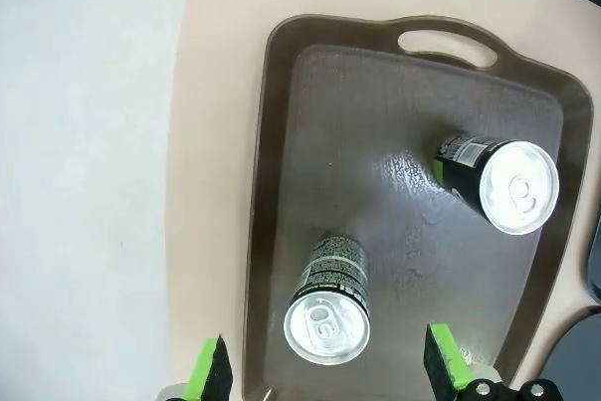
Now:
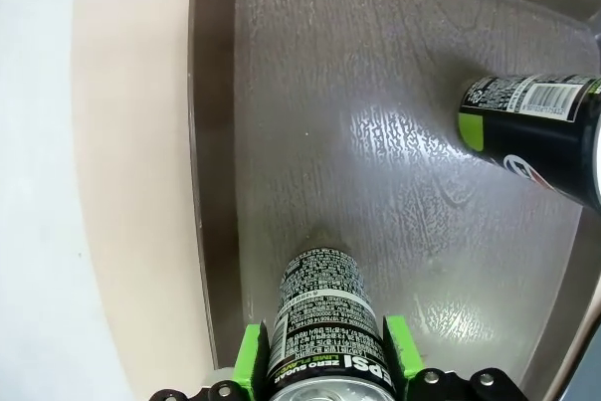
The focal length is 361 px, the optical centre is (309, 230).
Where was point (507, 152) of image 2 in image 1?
[452, 187]
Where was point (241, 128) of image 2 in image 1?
[288, 154]
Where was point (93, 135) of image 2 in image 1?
[185, 143]
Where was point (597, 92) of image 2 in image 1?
[490, 150]
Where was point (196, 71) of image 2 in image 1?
[263, 115]
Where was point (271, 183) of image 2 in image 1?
[303, 193]
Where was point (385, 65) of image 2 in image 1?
[387, 122]
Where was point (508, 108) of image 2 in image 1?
[453, 158]
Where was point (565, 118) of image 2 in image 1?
[472, 166]
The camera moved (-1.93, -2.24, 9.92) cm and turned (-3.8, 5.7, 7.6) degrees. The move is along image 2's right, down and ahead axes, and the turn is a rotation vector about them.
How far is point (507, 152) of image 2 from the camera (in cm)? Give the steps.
In image 1: (452, 187)
Lens distortion: too large to triangulate
Depth by eye ≈ 14.3 cm
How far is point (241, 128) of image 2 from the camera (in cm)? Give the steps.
In image 1: (288, 154)
Lens distortion: small
Corrected for the turn = (288, 154) rotated by (3.8, -5.7, -7.6) degrees = (239, 134)
Parallax in y = 134 − 128 = 6 px, too small to triangulate
Depth by eye ≈ 19.2 cm
